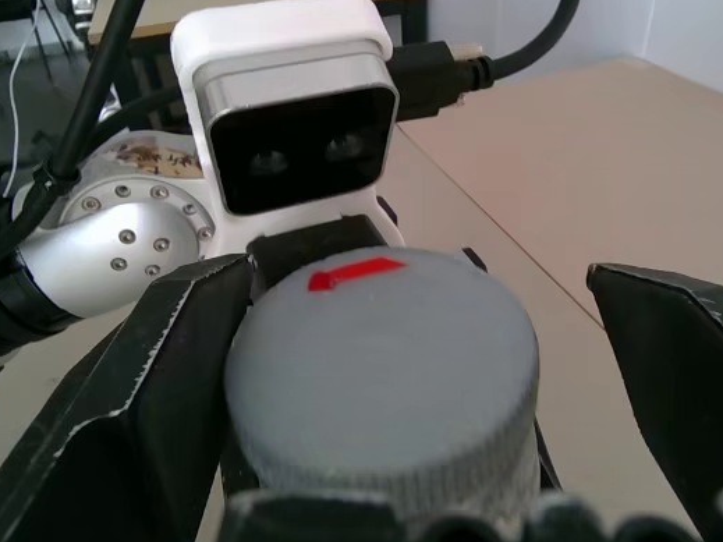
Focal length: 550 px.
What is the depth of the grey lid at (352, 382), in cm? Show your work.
Physical span ≈ 4.7 cm
Edge pixels: (226, 382), (537, 382)
Span in the image = 537 - 226 = 311 px
Depth = focal length * physical span / span in the image = 550 * 4.7 / 311 = 8.3 cm
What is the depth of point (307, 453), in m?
0.071
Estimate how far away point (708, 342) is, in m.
0.069
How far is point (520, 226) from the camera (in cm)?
49.4
